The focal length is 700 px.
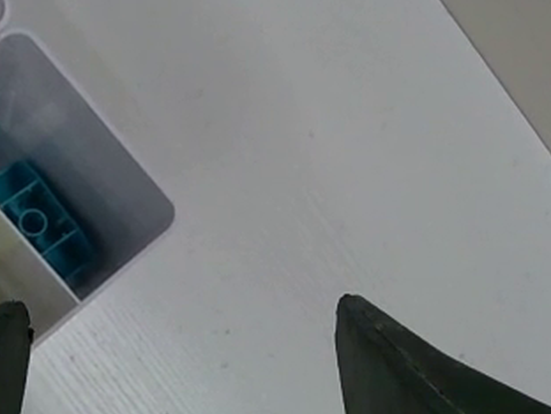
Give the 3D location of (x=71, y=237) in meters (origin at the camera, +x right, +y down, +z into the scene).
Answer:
(-0.098, 0.015, 0.328)

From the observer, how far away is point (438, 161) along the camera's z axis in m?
0.492

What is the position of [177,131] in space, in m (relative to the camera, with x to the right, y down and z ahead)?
(-0.059, -0.045, 0.413)

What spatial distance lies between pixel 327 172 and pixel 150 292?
14.1 cm

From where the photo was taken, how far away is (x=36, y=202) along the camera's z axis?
32.9cm

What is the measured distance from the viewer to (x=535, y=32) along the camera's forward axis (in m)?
0.491

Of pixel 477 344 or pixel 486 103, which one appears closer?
pixel 477 344

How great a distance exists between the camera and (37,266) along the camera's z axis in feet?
0.852

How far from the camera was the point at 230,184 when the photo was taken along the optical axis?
0.420 meters

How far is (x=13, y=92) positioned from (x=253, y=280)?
7.19 inches

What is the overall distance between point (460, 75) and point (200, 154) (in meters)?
0.214

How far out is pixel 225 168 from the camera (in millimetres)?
421

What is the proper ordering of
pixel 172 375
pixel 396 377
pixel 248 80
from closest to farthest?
pixel 396 377 < pixel 172 375 < pixel 248 80

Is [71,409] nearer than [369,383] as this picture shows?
No

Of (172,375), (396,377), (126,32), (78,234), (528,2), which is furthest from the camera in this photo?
(528,2)

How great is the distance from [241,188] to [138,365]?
0.399 feet

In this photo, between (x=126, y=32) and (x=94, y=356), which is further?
(x=126, y=32)

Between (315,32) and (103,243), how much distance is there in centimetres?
22.2

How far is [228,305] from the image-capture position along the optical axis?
1.318 feet

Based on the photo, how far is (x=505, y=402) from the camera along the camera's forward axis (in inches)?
3.59

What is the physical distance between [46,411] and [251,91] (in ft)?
0.740

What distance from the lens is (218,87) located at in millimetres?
432

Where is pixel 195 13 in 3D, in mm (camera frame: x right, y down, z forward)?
(-51, -121, 437)
